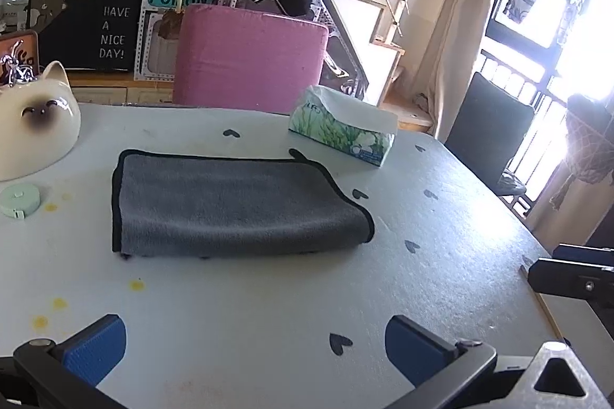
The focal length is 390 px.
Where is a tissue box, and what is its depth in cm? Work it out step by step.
Position in the image: (339, 122)
Edge pixels: (297, 104), (392, 143)
Size in pixels = sqrt((392 - 297)^2 + (143 - 104)^2) = 103 px
Physical size ≈ 17.2 cm
Distance = focal length * physical size / size in pixels = 390 * 17.2 / 103 = 65.1 cm
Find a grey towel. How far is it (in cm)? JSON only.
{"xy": [175, 205], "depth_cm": 43.3}
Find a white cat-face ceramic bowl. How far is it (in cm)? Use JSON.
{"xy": [14, 131], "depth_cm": 38.1}
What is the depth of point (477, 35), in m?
2.27
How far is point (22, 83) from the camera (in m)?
0.39
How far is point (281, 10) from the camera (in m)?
1.80
